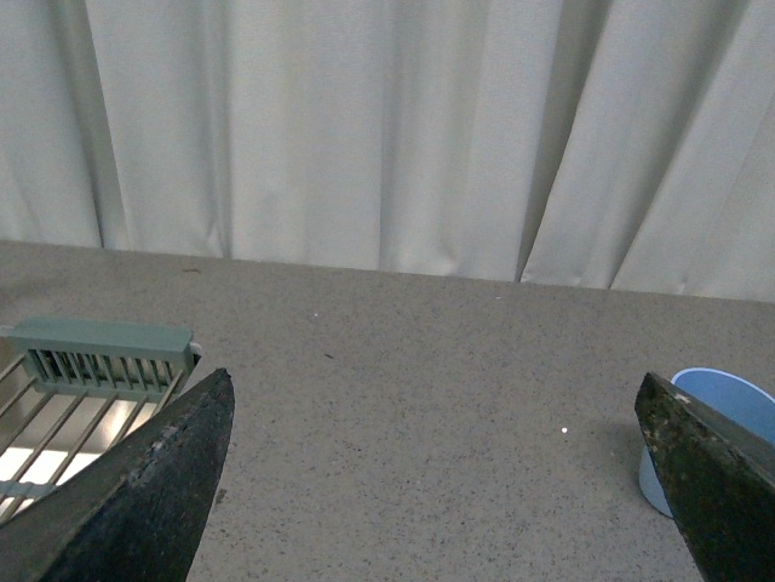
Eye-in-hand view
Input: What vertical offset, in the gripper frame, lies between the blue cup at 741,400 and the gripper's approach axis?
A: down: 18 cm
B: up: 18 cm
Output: A
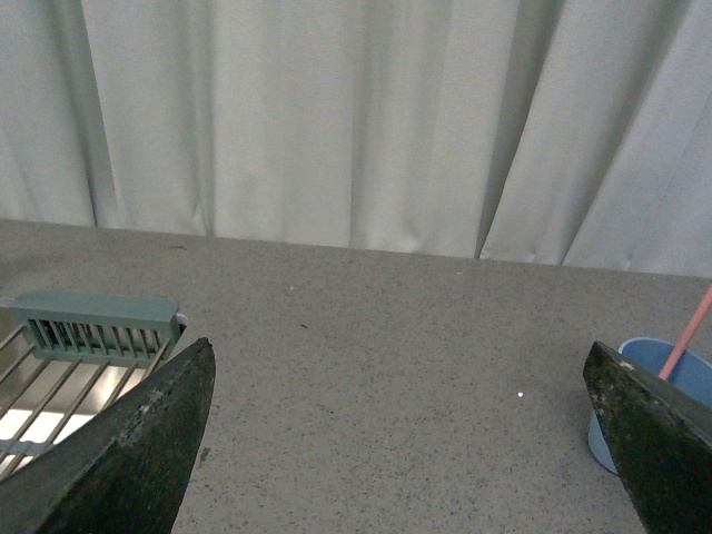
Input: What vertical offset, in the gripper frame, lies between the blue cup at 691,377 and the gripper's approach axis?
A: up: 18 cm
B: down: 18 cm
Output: B
